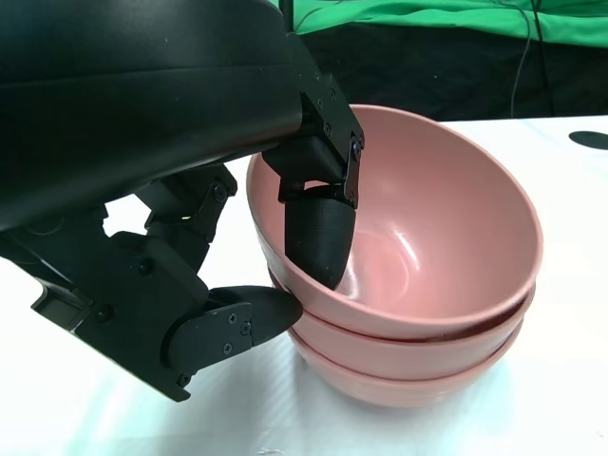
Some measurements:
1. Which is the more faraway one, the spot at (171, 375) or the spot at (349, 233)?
the spot at (349, 233)
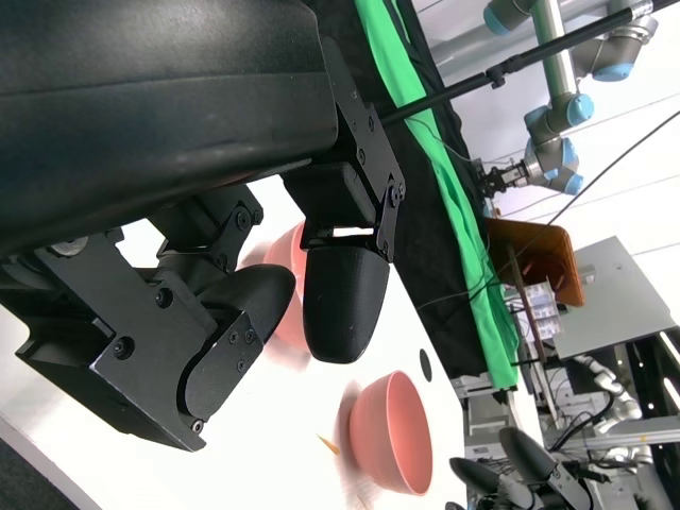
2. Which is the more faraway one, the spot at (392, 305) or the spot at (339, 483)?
the spot at (392, 305)
